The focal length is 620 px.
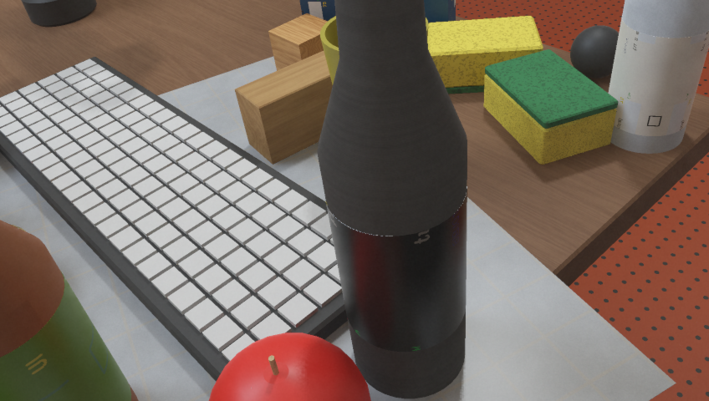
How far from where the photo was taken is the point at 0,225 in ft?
0.798

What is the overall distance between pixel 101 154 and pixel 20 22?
1.271 feet

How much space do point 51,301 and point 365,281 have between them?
0.420ft

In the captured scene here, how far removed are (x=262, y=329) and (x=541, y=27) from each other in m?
2.546

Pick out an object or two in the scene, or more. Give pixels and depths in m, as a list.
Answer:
- ball (594, 51): 0.497 m
- sponge (478, 48): 0.505 m

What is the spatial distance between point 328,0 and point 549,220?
298 mm

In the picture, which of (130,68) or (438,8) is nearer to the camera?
(438,8)

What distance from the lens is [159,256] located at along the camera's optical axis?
0.392 meters

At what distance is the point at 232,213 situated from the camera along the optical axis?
0.416 meters

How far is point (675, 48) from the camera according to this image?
1.279 ft

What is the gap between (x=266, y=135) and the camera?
0.463 metres

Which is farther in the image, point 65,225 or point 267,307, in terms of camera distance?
point 65,225

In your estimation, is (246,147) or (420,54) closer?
(420,54)

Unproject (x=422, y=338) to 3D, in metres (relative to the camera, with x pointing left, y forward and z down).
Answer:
(-0.031, 0.285, 0.063)

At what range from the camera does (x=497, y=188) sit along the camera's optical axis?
0.432 m

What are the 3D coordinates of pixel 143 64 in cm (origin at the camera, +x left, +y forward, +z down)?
(21.6, 63.8, -13.9)

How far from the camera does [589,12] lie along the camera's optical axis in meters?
2.660

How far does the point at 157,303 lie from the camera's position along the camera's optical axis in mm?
366
